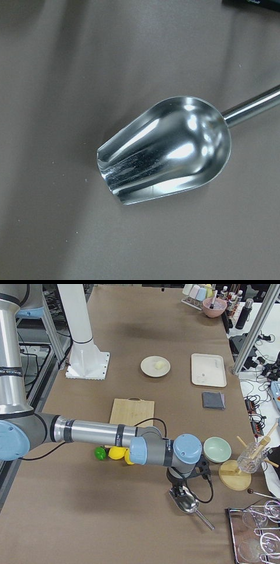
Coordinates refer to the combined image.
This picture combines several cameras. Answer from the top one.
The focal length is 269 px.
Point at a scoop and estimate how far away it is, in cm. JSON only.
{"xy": [166, 151], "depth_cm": 29.6}
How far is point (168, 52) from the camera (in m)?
0.313
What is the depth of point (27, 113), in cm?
31.5
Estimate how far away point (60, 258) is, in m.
0.321
